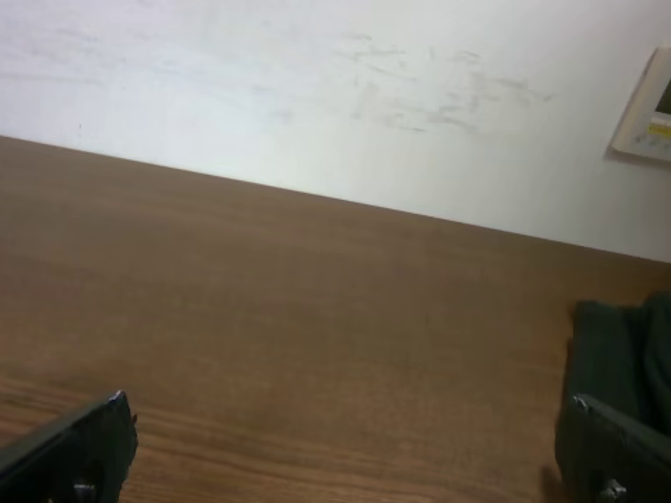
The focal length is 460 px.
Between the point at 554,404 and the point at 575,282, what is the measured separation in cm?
23.9

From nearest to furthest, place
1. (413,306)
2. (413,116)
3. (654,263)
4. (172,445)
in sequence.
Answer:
(172,445), (413,306), (413,116), (654,263)

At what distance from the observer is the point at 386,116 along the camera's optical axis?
57.6 centimetres

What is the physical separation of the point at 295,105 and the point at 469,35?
0.224m

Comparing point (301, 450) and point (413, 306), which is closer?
point (301, 450)

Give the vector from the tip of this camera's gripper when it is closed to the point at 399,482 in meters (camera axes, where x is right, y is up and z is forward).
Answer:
(0.037, -0.106, 0.179)

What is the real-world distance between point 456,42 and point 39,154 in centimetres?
54.0

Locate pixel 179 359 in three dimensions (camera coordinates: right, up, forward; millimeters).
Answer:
(-112, -78, 329)

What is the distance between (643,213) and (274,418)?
59.5 cm

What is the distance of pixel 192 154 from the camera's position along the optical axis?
61.6 centimetres

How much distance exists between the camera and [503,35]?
52.3 centimetres

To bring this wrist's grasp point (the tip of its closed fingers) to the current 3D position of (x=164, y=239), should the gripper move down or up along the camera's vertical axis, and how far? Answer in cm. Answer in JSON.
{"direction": "up", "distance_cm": 4.7}

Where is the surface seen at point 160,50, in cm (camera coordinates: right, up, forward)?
(-21.4, 24.5, 55.4)

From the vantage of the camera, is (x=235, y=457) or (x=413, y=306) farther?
(x=413, y=306)

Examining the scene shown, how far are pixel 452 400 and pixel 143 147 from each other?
1.672 ft

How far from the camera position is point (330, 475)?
0.889 ft

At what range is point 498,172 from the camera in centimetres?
60.5

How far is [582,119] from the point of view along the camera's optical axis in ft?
1.854

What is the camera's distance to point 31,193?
1.627 feet

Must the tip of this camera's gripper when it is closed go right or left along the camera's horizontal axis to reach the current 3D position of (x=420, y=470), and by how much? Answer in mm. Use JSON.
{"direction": "right", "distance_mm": 52}

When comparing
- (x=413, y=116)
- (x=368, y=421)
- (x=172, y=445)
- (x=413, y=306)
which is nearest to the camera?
(x=172, y=445)

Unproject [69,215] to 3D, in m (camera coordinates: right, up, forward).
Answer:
(-0.276, 0.037, 0.473)

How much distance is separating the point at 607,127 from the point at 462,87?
0.197 metres

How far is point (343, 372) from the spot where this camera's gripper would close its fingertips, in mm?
259

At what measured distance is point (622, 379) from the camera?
391 mm

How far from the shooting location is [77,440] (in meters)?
0.076
